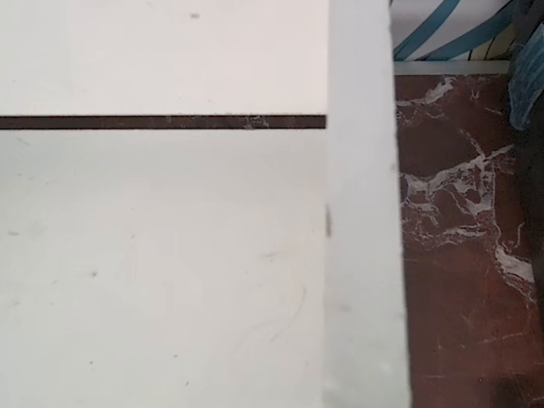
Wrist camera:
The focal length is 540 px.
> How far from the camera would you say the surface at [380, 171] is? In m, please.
about 0.082 metres
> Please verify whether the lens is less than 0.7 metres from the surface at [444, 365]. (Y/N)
Y
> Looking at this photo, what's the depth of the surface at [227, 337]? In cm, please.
about 18.5 centimetres
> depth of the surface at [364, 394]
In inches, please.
about 2.9 inches
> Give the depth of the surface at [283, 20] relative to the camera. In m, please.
about 0.143 metres
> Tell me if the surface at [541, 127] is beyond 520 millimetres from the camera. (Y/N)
N
